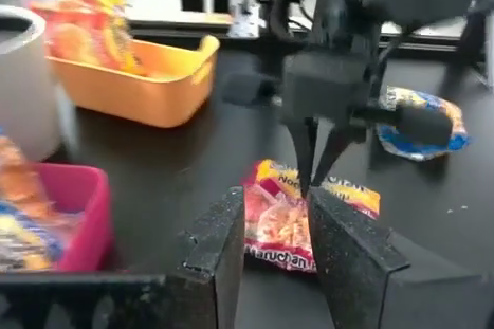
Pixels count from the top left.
In image terms, is the packet at [389, 140] left of the end effector?
1) No 2) Yes
-> 1) No
How far should the end effector advance along its axis to be level with the packet at [389, 140]?
1) 154 mm 2) 292 mm
-> 2) 292 mm
